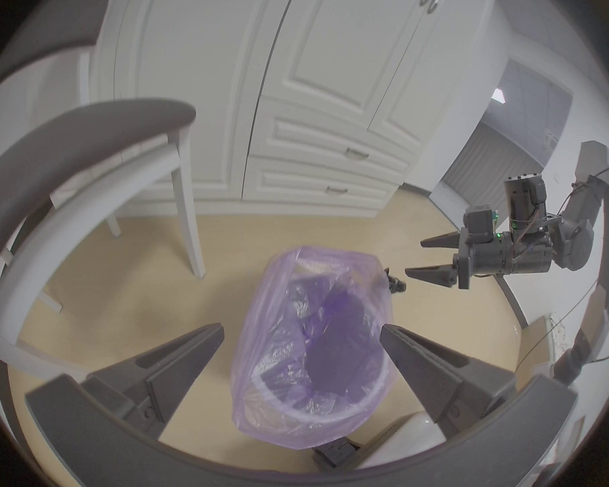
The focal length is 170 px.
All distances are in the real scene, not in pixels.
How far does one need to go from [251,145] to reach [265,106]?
0.405 ft

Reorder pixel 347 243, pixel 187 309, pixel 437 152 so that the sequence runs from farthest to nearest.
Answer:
pixel 437 152 → pixel 347 243 → pixel 187 309

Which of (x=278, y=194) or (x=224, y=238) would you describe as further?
(x=278, y=194)

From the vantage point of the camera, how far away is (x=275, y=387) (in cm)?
17.6

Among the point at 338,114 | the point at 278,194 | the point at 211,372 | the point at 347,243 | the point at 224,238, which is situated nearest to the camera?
the point at 211,372

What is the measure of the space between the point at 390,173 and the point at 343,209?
0.971 feet

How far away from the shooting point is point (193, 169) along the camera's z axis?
18.15 inches

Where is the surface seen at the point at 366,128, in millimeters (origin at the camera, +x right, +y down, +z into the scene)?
(228, -420, 542)

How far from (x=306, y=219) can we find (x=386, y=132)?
1.679 feet

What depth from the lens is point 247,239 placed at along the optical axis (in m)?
0.612

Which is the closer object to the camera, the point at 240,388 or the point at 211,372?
the point at 240,388

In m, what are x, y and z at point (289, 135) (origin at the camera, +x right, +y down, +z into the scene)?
(-0.046, -0.337, 0.485)

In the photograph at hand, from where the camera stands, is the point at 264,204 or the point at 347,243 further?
the point at 347,243

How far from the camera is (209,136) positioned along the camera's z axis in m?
0.405

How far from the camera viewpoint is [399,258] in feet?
2.810

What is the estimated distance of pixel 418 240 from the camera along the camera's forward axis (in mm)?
1088

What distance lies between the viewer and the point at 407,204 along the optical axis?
1.497 metres

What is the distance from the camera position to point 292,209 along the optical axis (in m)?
0.764

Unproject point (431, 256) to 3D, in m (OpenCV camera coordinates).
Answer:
(0.847, 0.090, 1.005)

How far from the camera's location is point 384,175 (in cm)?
76.0

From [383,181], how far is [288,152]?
517 millimetres

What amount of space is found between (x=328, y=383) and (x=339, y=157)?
67.2 centimetres

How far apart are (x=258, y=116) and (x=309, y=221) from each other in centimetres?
49.1
